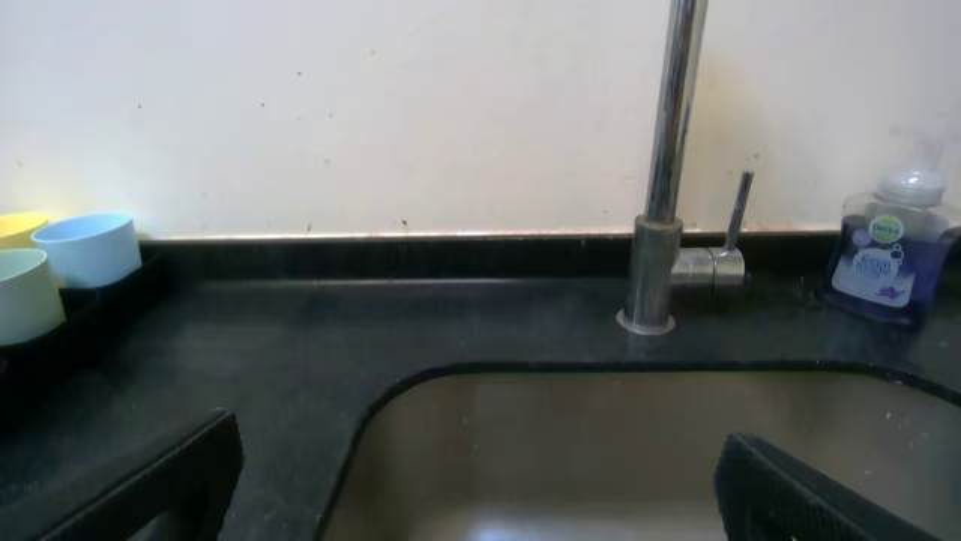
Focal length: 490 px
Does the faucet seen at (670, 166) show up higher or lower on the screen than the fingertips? higher
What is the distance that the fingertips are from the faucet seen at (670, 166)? 323 millimeters
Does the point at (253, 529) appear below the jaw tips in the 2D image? yes
